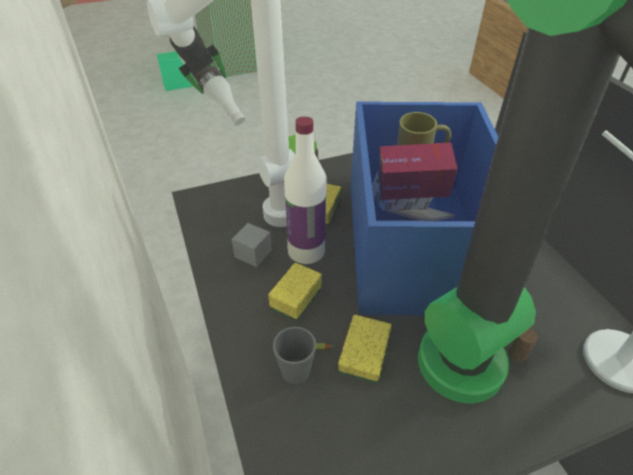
Please compute the straight-line distance between the sponge at 295,291 and the cylinder at 523,345.
approx. 0.390 metres
Between the cylinder at 523,345 and the cube at 251,244, what's closest to the camera?
the cylinder
Of pixel 464,238 and pixel 387,134, which has the smaller depth?
pixel 464,238
Camera-to-sponge at 295,291 range?
approx. 0.859 metres
More than 0.32 metres between the camera and pixel 158,453? True or false?
true
Could you estimate how far the bottle at 305,198 is from the camera?
approx. 0.845 metres
am i right that pixel 233,117 is further from camera than pixel 379,322
True or false?
true
